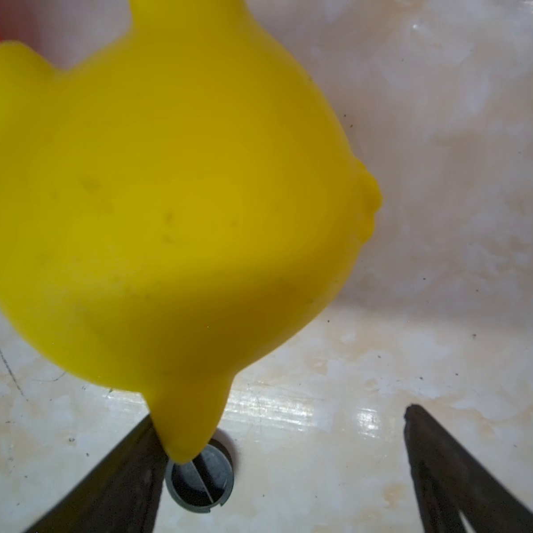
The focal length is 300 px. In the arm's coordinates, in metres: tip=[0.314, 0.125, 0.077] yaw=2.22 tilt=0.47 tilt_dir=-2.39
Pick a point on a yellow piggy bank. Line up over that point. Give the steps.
Yellow piggy bank: at (179, 198)
Spot straight below the gripper: (293, 355)
Gap right in the picture ≈ -0.021 m
Gap up in the picture ≈ 0.061 m
Picture right, in the arm's axes = (cos(yaw), sin(yaw)) = (cos(2.22), sin(2.22)) = (-0.605, 0.797)
Picture up, in the arm's axes = (-sin(yaw), cos(yaw)) = (-0.797, -0.605)
Move = gap right × picture right + gap up × picture up = -0.021 × (-0.605, 0.797) + 0.061 × (-0.797, -0.605) = (-0.036, -0.054) m
Goal = tip + move = (0.314, 0.125) + (-0.036, -0.054) = (0.278, 0.071) m
Length of the move = √((-0.036)² + (-0.054)²) = 0.065 m
Lined up to begin with (within 0.02 m)? 0.065 ≥ 0.02, so no
